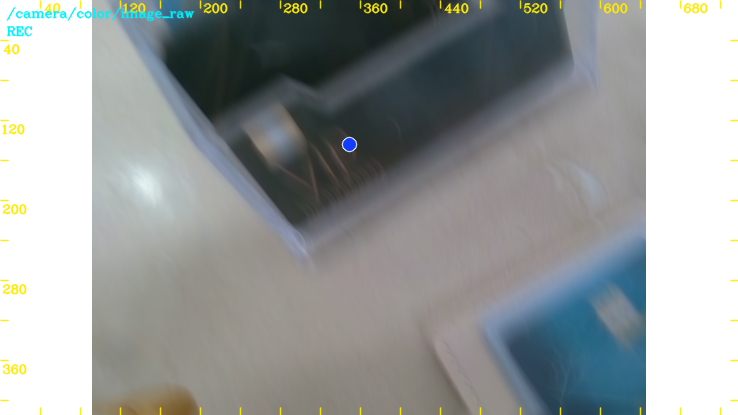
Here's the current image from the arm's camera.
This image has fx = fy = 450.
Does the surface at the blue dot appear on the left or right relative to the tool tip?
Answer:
left
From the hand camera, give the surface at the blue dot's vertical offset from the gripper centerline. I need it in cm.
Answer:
up 4.5 cm
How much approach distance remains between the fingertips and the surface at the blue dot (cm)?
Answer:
about 4.3 cm
